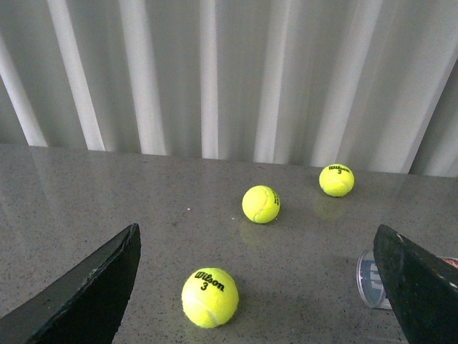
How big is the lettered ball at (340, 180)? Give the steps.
True size ~ 6.8 cm
Endpoints: (319, 180), (354, 180)
Apparent size = 354 - 319 = 35 px
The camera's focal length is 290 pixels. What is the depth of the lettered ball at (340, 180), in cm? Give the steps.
Depth = focal length * true size / apparent size = 290 * 6.8 / 35 = 56.3 cm
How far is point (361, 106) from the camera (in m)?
0.627
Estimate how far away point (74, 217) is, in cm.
50.3
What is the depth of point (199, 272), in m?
0.345
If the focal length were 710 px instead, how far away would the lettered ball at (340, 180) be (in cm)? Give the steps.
Depth = focal length * true size / apparent size = 710 * 6.8 / 35 = 137.9 cm
